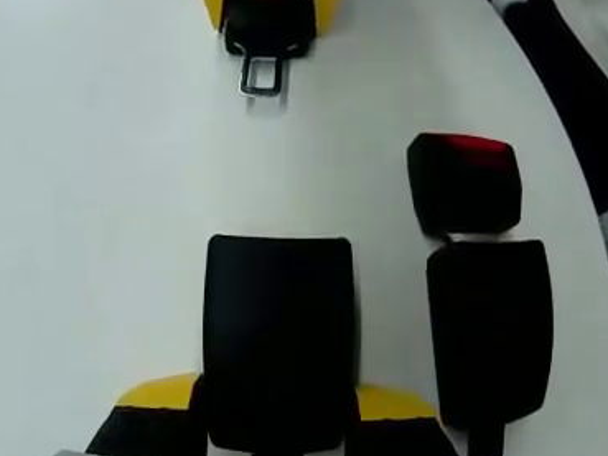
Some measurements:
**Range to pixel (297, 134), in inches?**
Approximately 6.6 in

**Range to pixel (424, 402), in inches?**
Approximately 3.5 in

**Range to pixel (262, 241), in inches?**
Approximately 4.2 in

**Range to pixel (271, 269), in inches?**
Approximately 4.1 in

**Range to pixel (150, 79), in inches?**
Approximately 6.8 in

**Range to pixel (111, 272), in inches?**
Approximately 5.2 in

